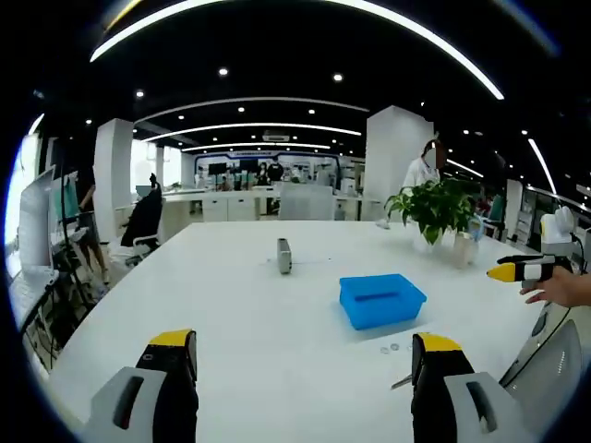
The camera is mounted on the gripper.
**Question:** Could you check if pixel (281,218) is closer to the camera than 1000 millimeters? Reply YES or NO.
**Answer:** NO

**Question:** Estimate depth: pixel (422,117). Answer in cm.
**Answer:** 255.9 centimeters

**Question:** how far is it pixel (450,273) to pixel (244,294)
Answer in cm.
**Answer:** 67.1 centimeters

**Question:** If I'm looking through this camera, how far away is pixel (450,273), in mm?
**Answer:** 549 millimeters

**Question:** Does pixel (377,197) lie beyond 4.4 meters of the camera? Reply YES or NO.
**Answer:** NO

